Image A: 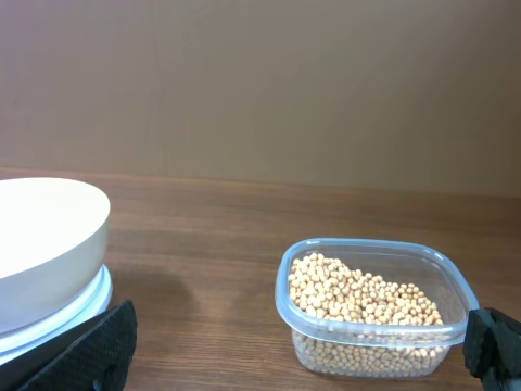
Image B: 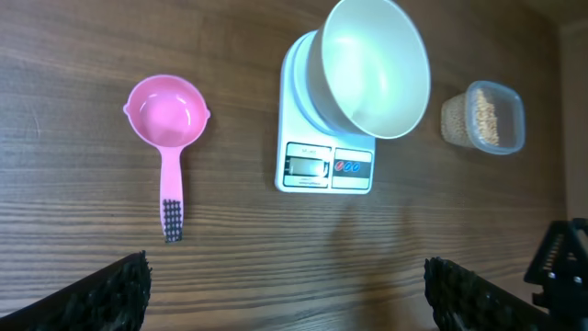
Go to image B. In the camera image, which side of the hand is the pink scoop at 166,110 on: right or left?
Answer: left
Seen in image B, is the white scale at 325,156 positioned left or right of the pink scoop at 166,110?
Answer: right
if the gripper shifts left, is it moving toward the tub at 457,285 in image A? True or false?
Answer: false
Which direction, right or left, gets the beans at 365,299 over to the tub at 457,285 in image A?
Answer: right
